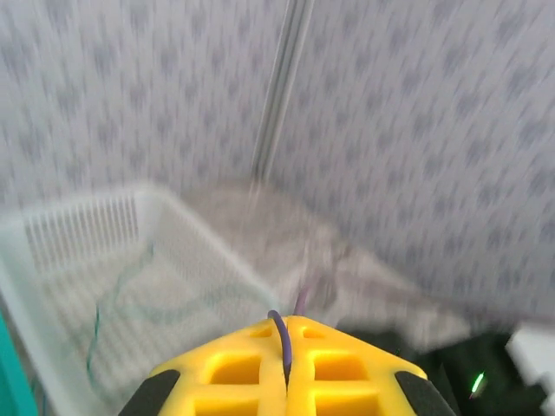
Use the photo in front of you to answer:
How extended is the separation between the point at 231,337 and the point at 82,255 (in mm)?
572

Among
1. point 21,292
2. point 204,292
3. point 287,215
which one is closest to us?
point 21,292

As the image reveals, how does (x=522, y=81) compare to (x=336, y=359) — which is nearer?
(x=336, y=359)

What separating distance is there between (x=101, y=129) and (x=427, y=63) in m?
0.61

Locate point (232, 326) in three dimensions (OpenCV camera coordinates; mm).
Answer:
(-74, 177, 512)

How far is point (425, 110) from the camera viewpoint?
66.6 centimetres

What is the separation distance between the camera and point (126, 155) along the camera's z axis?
65.5 centimetres

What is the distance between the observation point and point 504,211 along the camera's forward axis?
0.63 m

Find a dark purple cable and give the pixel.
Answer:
[286, 348]

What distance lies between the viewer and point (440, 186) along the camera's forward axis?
688 mm

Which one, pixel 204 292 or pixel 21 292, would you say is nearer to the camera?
pixel 21 292

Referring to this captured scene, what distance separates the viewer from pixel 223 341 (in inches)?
2.97

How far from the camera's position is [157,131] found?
67.9 cm

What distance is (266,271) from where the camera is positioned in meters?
0.65

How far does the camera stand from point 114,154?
2.083ft

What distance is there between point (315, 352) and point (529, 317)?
769 millimetres

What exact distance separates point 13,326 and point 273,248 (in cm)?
44.5

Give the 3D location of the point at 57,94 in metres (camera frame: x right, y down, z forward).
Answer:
(-0.340, -0.174, 0.510)
